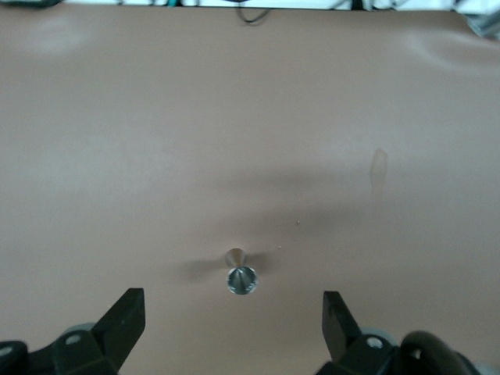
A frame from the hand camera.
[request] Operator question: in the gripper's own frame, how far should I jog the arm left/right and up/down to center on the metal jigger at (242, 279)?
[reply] It's 0.6 centimeters left and 11.0 centimeters down in the gripper's frame.
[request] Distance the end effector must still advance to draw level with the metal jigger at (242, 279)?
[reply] 31.8 centimeters from the fingertips.
